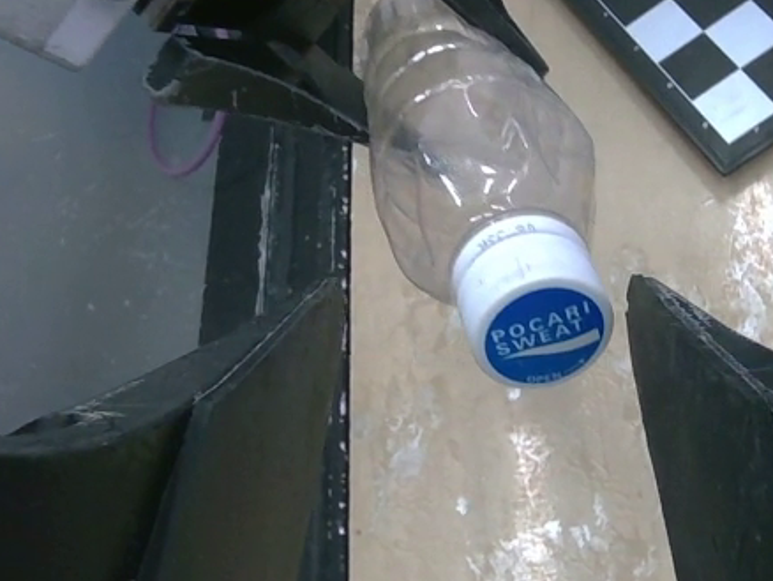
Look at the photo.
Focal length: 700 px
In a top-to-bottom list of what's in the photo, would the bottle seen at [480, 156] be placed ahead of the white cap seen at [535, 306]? yes
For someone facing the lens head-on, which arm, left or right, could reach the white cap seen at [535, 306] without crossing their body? left
